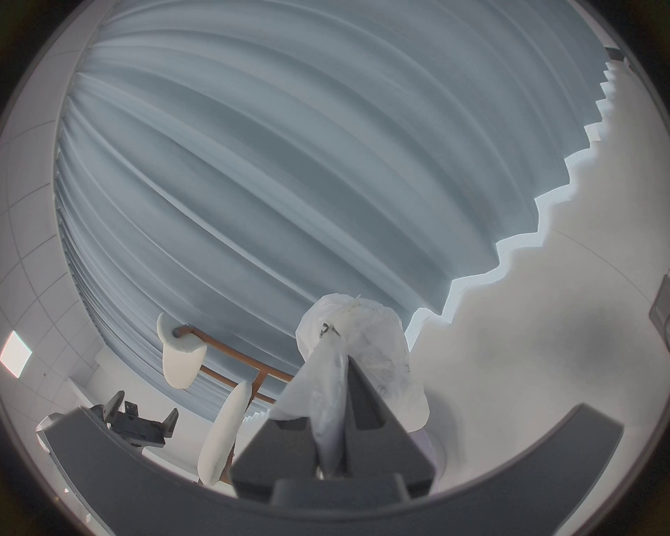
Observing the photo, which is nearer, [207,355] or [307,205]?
[307,205]

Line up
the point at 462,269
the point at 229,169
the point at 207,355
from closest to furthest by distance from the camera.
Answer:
the point at 229,169 → the point at 462,269 → the point at 207,355

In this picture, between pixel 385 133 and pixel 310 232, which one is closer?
pixel 385 133

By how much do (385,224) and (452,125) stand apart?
288 millimetres

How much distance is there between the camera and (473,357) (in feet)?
1.217

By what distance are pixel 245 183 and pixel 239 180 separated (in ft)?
0.063

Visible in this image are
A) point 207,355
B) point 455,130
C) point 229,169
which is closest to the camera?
point 455,130

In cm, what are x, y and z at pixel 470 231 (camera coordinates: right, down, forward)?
(34.1, -9.2, 38.0)

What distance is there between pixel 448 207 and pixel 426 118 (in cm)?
20.0

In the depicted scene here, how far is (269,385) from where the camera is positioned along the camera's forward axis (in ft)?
2.732

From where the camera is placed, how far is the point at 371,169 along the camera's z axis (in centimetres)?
37.0

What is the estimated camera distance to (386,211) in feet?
1.508

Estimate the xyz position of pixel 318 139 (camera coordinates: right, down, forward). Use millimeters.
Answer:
(-34, -281, 342)

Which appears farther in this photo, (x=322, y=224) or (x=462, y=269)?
(x=462, y=269)

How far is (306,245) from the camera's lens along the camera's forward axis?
51.9 centimetres

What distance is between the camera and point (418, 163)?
32.1 cm

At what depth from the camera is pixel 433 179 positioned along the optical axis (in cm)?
33.3

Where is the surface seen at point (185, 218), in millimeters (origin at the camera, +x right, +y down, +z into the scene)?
(-514, -171, 504)

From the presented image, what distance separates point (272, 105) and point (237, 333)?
0.752 m

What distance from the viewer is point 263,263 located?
471 mm

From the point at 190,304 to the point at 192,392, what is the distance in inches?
65.58

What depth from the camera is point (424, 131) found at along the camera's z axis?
292 millimetres

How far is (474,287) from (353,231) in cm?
43.6
